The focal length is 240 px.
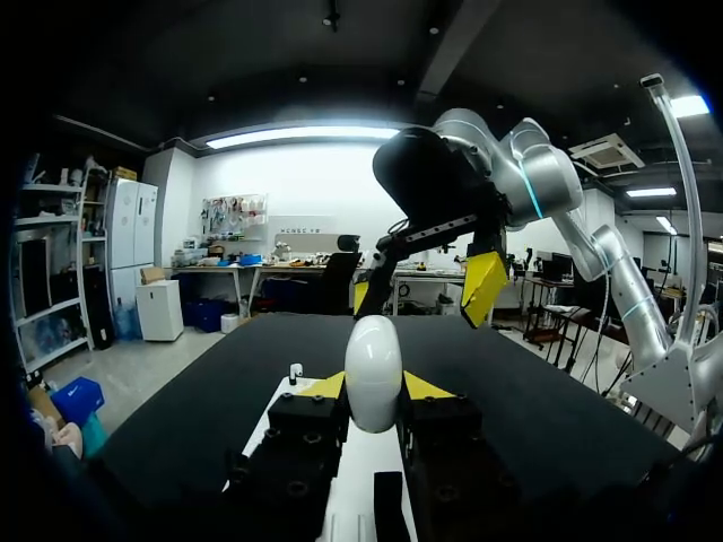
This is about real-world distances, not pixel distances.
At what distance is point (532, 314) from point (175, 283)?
4.587 meters

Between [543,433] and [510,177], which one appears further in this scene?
[510,177]

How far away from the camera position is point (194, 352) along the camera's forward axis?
1.701 meters

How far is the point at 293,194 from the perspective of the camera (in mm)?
2912

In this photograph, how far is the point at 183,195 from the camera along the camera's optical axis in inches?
100.84

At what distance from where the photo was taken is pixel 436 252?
8.972 feet

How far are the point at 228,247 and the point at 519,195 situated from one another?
3.514m

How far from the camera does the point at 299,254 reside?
296.7 centimetres

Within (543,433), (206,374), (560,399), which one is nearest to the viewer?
(543,433)

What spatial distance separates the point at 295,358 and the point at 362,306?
0.288 metres

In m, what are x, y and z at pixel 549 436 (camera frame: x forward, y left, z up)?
(0.191, -0.211, -0.188)

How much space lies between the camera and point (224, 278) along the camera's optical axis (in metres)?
2.824

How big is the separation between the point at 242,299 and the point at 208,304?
0.430 m

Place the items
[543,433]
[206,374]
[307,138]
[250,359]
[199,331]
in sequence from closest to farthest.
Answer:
[543,433] → [206,374] → [250,359] → [199,331] → [307,138]

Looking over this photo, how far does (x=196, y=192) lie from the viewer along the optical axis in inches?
108.52

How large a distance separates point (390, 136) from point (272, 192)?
1.738m

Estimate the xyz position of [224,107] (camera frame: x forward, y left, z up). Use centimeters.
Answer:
(207.2, 212.0, 243.6)

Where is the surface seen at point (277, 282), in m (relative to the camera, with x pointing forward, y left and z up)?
(2.447, 1.101, 0.017)

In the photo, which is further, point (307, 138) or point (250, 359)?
point (307, 138)

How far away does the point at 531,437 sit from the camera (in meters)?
0.199

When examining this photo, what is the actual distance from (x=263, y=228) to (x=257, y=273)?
773mm

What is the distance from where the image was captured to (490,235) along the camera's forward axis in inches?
5.61
